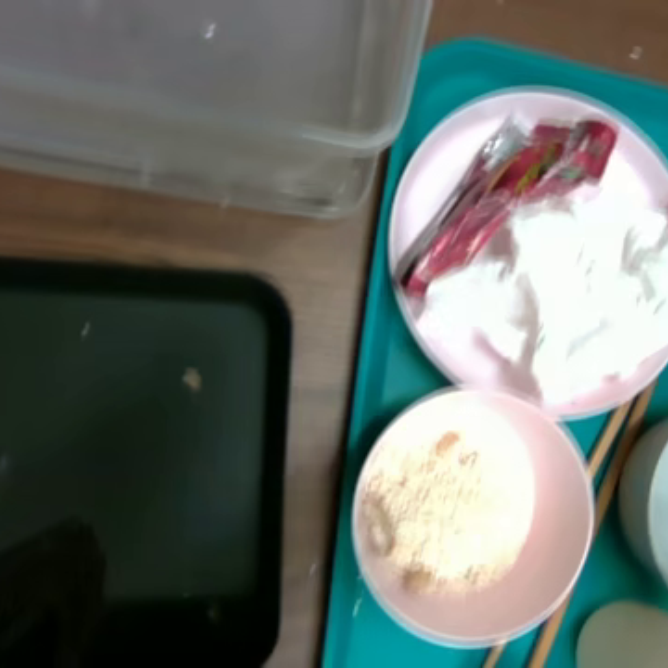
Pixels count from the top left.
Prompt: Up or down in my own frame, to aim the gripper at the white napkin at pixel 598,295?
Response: Move the gripper down.

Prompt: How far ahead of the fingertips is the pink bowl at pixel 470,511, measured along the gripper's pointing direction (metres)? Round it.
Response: 0.18 m forward.

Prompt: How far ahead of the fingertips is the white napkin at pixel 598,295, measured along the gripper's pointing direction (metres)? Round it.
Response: 0.25 m forward.

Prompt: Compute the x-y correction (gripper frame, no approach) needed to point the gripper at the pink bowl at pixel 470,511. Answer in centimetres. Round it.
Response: It's 4 cm right and 16 cm down in the gripper's frame.

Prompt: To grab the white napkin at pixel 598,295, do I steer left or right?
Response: Pretty sure it's right.

